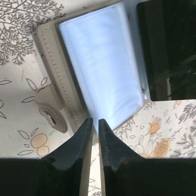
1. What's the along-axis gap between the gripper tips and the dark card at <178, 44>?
~4.5 cm.
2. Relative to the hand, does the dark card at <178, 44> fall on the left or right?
Right.
